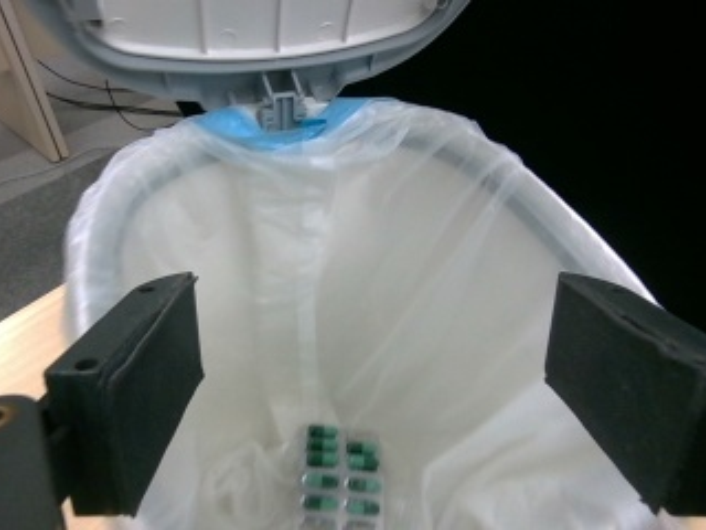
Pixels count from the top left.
camera proximity pixel (484, 347) vs pixel (7, 25)	Pixel (484, 347).
greater camera distance (pixel (338, 199), pixel (82, 144))	Pixel (82, 144).
camera depth of pixel (287, 76)	22.0 cm.
Distance (pixel (82, 144), pixel (7, 25))	44.0 cm.
